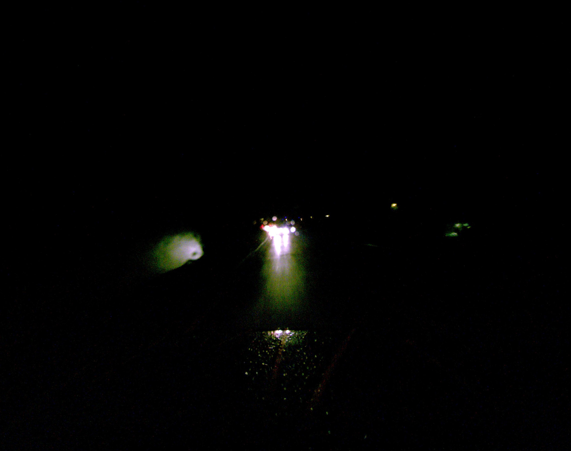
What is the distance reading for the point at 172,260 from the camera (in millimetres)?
6807

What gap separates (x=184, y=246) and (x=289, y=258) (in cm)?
471

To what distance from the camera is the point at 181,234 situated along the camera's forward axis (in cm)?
786

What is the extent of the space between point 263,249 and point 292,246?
7.42 ft

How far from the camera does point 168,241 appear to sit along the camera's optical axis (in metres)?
6.78

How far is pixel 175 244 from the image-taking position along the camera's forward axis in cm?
725

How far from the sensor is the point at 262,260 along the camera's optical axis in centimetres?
987

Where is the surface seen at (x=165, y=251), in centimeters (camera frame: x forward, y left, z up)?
(653, 393, -76)

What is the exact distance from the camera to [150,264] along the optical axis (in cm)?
557

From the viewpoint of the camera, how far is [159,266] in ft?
19.6

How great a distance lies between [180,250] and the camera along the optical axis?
7.67 metres

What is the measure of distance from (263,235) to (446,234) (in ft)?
200

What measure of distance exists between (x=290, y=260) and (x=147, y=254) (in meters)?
5.64

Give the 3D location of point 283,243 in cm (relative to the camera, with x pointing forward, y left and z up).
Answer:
(1801, 29, -145)

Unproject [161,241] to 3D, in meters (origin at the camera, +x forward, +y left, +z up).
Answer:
(6.35, 3.96, -0.42)

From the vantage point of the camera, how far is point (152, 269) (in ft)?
18.2
